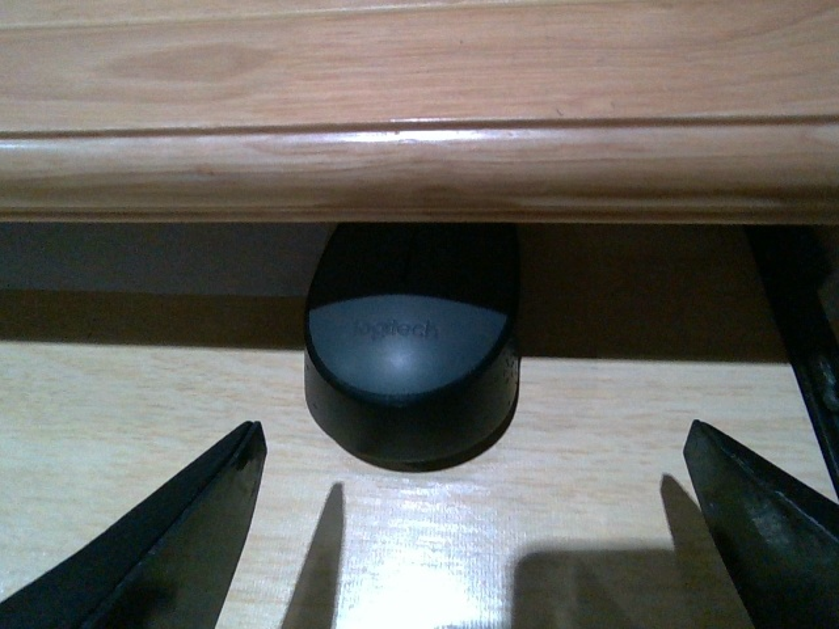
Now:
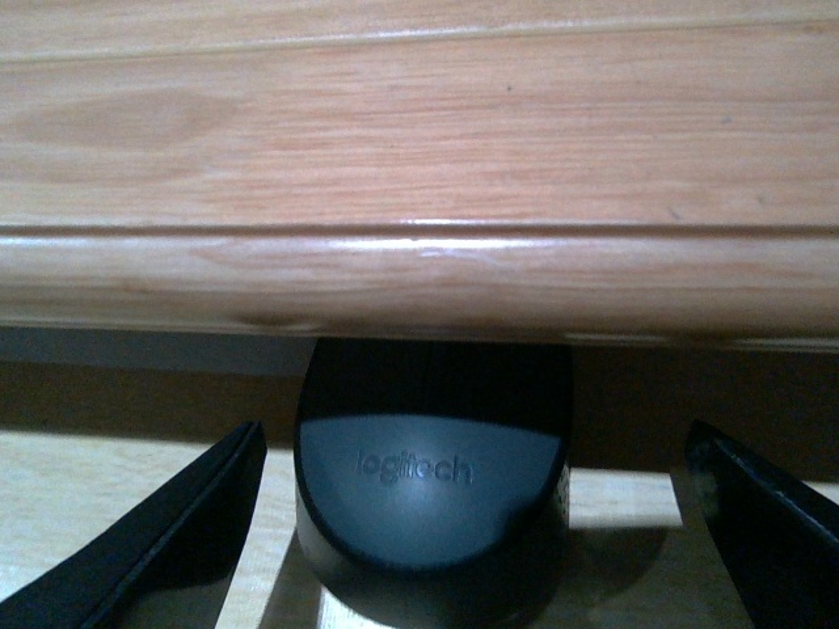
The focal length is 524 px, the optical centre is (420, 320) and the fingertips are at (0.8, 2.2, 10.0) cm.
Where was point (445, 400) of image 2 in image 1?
[421, 283]
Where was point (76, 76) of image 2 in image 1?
[150, 35]
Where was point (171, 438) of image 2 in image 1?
[198, 344]
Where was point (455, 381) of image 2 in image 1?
[430, 271]
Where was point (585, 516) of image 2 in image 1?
[531, 390]
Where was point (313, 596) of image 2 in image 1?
[318, 452]
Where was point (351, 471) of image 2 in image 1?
[350, 334]
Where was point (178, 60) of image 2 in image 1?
[225, 24]
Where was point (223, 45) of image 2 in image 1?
[257, 14]
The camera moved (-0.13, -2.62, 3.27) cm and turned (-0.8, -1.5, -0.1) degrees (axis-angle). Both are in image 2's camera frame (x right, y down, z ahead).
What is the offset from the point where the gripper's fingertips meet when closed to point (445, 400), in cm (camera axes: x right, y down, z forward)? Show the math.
Match in image 1: (421, 283)
Lens distortion: small
With the camera's turn undone = (421, 283) rotated by (0.8, 1.5, 0.1) degrees = (435, 276)
Disparity in y = 276 - 400 = -124 px
Pixels from centre = 276 - 320 = -44 px
Depth = (focal length · move down - pixels from centre · move ahead) / disparity = (524 · (-2.62) - (-44) · 3.27) / (-124) = (-1372.88 - (-143.88)) / (-124) = -1229 / (-124) = 9.9 cm
Right of the camera = (x - centre x) · depth / focal length = (445 - 420) · 9.9 / 524 = 0.5 cm
Down from the camera = (y - centre y) · depth / focal length = (400 - 320) · 9.9 / 524 = 1.5 cm
Offset = (right, down, depth) - fingertips = (0.5, 1.5, 9.9) - (0.8, 2.2, 10.0) = (-0.3, -0.7, -0.1) cm
Between the fingers? yes
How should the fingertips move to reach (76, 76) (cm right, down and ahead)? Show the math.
Match in image 1: (150, 35)
Lens distortion: small
With the camera's turn undone = (150, 35) rotated by (0.8, 1.5, 0.1) degrees = (166, 29)
Disparity in x = 166 - 76 = 90 px
Pixels from centre = 166 - 420 = -254 px
Depth = (focal length · move right - pixels from centre · move ahead) / disparity = (524 · (-0.13) - (-254) · 3.27) / 90 = (-68.12 - (-830.58)) / 90 = 762.46 / 90 = 8.5 cm
Right of the camera = (x - centre x) · depth / focal length = (76 - 420) · 8.5 / 524 = -5.6 cm
Down from the camera = (y - centre y) · depth / focal length = (76 - 320) · 8.5 / 524 = -4.0 cm
Offset = (right, down, depth) - fingertips = (-5.6, -4.0, 8.5) - (0.8, 2.2, 10.0) = (-6.4, -6.2, -1.5) cm
Between the fingers? no
